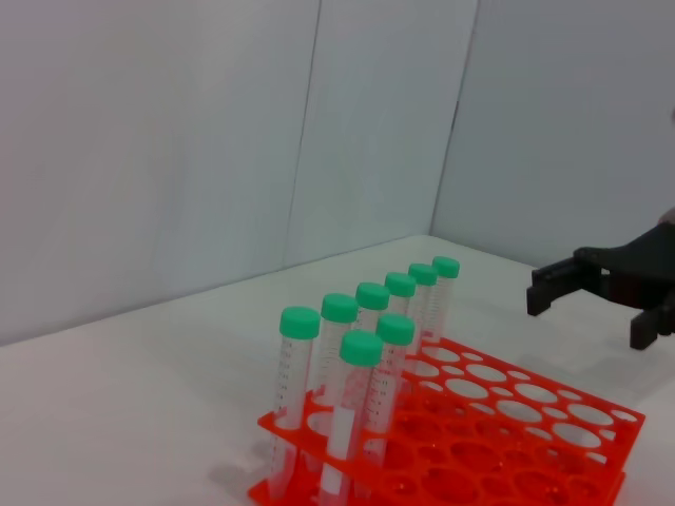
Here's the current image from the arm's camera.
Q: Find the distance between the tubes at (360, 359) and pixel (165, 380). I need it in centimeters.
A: 22.5
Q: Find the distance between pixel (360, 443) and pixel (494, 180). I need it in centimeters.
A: 71.7
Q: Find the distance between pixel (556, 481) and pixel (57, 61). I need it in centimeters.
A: 42.2
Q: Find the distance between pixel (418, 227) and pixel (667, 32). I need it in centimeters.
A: 42.5
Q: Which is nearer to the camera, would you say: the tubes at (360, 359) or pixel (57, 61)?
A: tubes at (360, 359)
